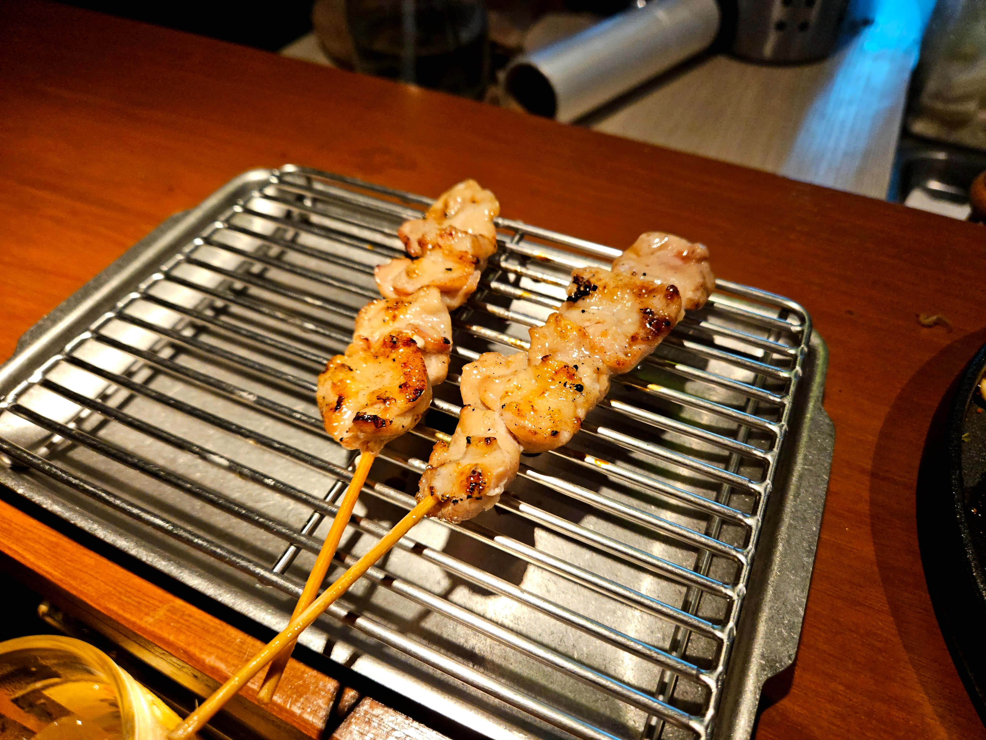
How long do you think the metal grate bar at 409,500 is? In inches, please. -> 7.1
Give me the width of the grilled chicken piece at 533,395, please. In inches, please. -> 1.4
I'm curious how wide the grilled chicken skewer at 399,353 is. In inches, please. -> 1.1
